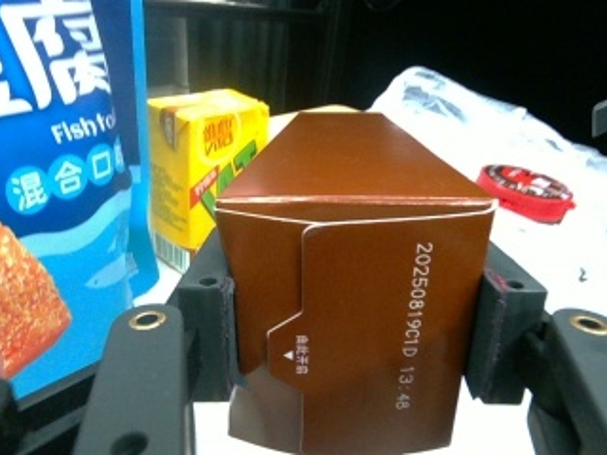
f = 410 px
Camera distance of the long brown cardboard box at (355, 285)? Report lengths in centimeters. I'd say 7.5 cm.
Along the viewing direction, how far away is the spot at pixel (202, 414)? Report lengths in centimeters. Estimated at 18.8 cm.
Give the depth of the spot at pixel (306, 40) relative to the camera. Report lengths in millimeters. Its depth is about 1572 mm.
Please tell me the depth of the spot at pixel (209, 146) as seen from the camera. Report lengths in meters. That's 0.234 m.
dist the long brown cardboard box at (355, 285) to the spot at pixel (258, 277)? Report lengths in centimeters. They're about 1.8 cm apart.
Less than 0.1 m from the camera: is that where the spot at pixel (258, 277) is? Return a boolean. true
